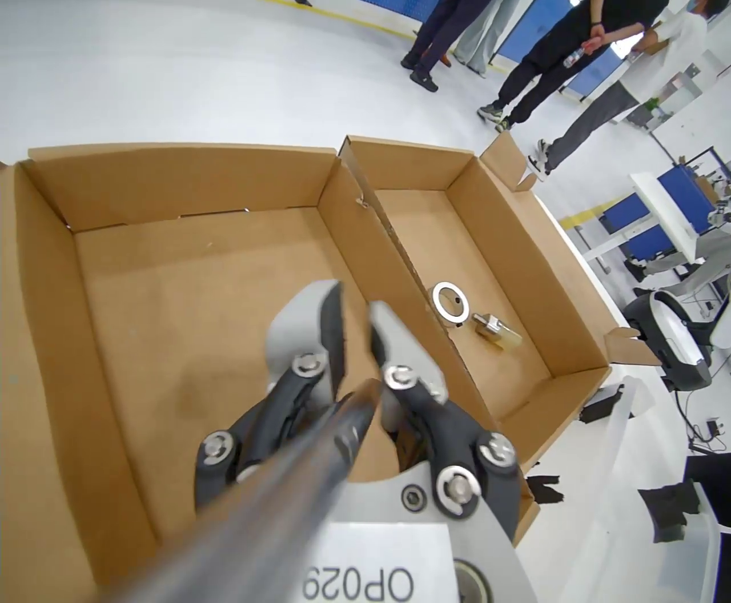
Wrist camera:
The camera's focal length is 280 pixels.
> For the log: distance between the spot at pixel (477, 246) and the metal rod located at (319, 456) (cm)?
39 centimetres
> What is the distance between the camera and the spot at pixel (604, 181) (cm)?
311 centimetres
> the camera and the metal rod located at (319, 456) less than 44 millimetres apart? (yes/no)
no
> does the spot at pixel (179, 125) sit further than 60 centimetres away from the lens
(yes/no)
yes
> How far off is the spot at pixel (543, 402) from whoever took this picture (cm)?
28 centimetres
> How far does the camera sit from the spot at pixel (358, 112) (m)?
1.60 metres
